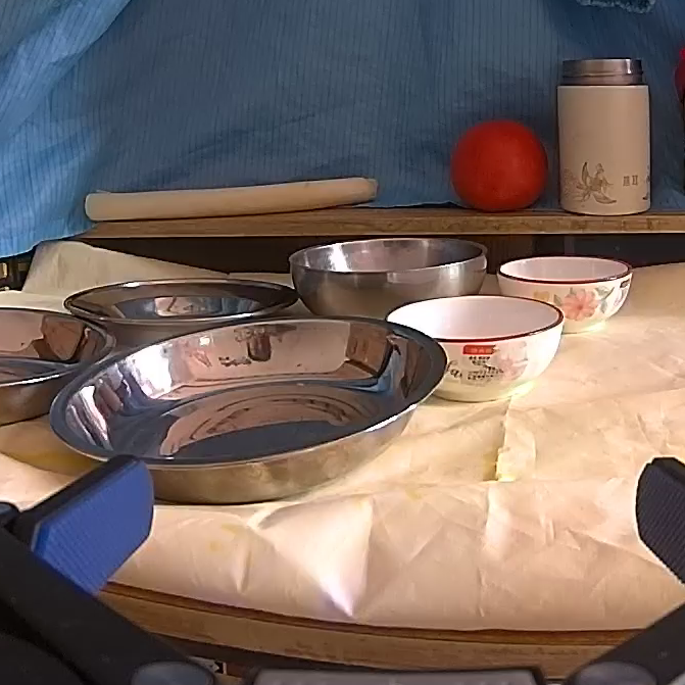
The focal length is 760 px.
To place the rolling pin at (233, 197) at the tomato at (498, 166), which direction across the image would it travel, left or right?

Right

Can you tell me if the tomato at (498, 166) is right or left of the thermos at (602, 139) in this shot?

Left

